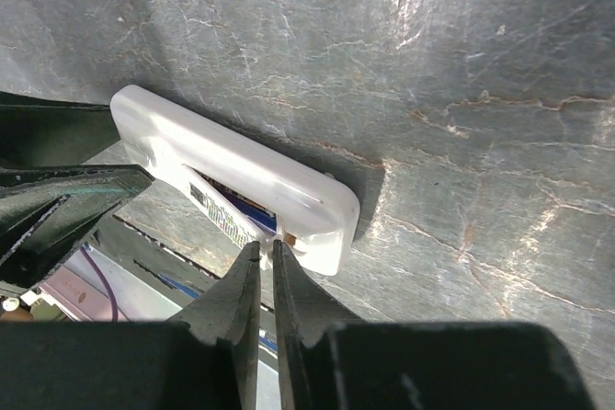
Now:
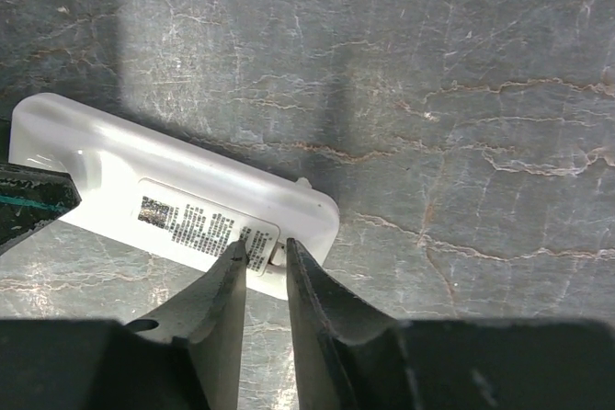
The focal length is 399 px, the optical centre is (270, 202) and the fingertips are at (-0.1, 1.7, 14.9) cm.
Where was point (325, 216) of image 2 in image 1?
[327, 213]
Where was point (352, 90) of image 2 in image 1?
[357, 95]
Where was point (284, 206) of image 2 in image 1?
[290, 200]
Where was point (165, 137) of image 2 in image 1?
[207, 126]
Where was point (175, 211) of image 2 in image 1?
[206, 196]
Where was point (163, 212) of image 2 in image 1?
[200, 194]
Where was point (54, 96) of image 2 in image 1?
[135, 88]
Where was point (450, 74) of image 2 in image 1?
[478, 83]
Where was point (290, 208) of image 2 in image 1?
[296, 202]
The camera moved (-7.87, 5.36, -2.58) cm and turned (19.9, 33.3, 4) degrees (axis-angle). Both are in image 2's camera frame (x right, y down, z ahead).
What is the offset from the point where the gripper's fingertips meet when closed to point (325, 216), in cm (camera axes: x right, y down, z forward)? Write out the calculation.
Same point in image 1: (327, 213)
Lens distortion: small
Without the rotation = (327, 213) rotated by (-19.9, -33.3, -4) degrees = (81, 376)
Shift in x = 81 - 325 = -244 px
Pixels from centre = 81 - 270 = -189 px
Depth = (focal length · move right - pixels from centre · move ahead) / shift = (399 · (-7.87) - (-189) · (-2.58)) / (-244) = (-3140.13 - 487.62) / (-244) = -3627.75 / (-244) = 14.9 cm
Right of the camera = (x - centre x) · depth / focal length = (325 - 270) · 14.9 / 399 = 2.1 cm
Down from the camera = (y - centre y) · depth / focal length = (216 - 202) · 14.9 / 399 = 0.5 cm
From the fingertips = (right, down, depth) - fingertips = (2.1, 0.5, 14.9) - (-0.1, 1.7, 14.9) = (2.2, -1.2, 0.0) cm
Between the fingers? maybe
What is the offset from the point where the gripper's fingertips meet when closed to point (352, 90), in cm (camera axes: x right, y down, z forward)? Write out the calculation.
Same point in image 1: (357, 95)
Lens distortion: small
Without the rotation = (357, 95) rotated by (-19.9, -33.3, -4) degrees = (112, 241)
Shift in x = 112 - 352 = -240 px
Pixels from centre = 112 - 270 = -158 px
Depth = (focal length · move right - pixels from centre · move ahead) / shift = (399 · (-7.87) - (-158) · (-2.58)) / (-240) = (-3140.13 - 407.64) / (-240) = -3547.77 / (-240) = 14.8 cm
Right of the camera = (x - centre x) · depth / focal length = (352 - 270) · 14.8 / 399 = 3.0 cm
Down from the camera = (y - centre y) · depth / focal length = (90 - 202) · 14.8 / 399 = -4.2 cm
From the fingertips = (right, down, depth) - fingertips = (3.0, -4.2, 14.8) - (-0.1, 1.7, 14.9) = (3.1, -5.9, -0.1) cm
Between the fingers? no
